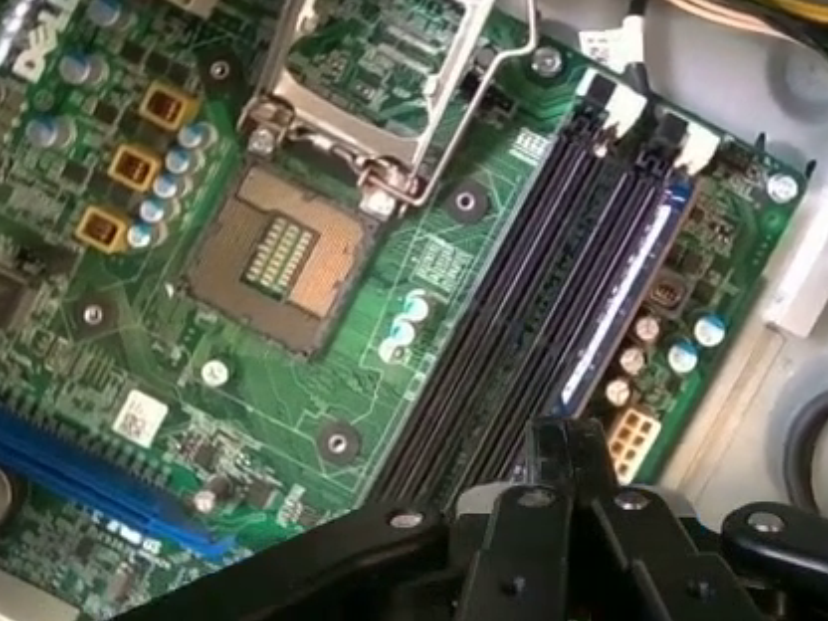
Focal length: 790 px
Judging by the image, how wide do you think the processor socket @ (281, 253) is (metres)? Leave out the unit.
0.041
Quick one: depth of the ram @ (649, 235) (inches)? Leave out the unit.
7.5
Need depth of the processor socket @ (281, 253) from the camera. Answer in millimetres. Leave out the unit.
213
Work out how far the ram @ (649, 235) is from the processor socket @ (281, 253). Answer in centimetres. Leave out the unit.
9.8
